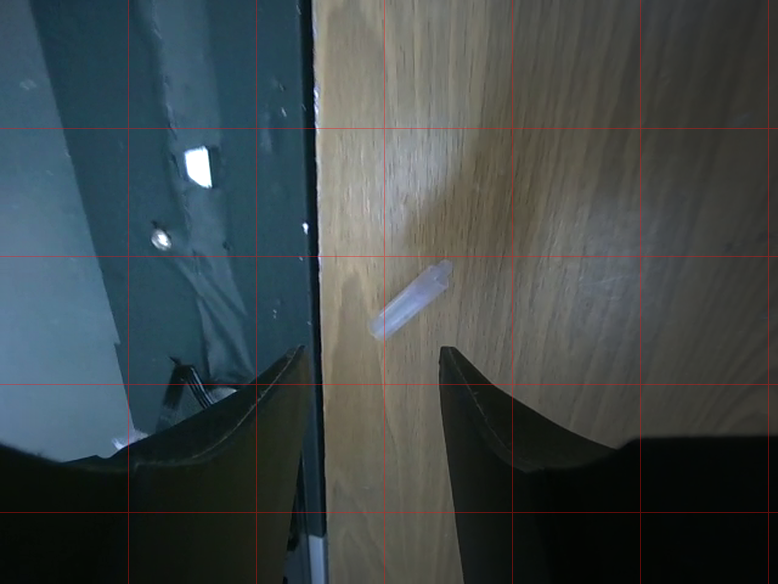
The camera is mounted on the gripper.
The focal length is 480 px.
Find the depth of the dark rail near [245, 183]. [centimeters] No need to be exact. 21 cm
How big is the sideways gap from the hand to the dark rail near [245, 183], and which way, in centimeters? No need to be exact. Left: 6 cm
